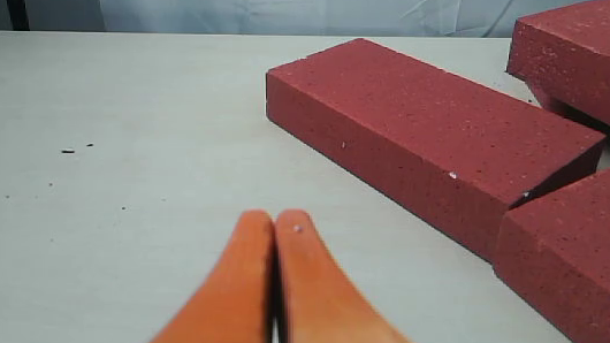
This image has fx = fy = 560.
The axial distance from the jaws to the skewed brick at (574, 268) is 15 cm.
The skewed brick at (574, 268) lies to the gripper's right.
